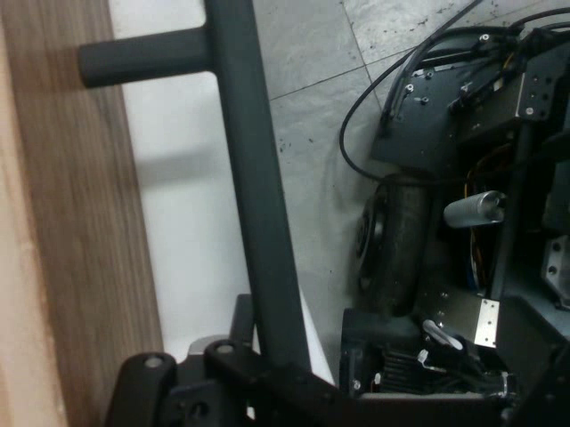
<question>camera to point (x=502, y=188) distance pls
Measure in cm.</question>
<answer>about 56.4 centimetres</answer>
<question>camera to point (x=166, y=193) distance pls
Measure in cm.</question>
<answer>about 23.7 centimetres</answer>
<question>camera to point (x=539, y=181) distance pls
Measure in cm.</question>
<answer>about 50.3 centimetres</answer>
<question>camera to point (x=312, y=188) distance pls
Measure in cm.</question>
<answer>about 78.7 centimetres</answer>
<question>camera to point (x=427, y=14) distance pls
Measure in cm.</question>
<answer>about 80.0 centimetres</answer>
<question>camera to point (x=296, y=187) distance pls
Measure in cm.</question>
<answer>about 78.8 centimetres</answer>
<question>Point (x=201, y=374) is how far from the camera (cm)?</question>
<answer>about 12.8 centimetres</answer>
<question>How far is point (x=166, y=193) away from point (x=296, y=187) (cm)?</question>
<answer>about 55.5 centimetres</answer>
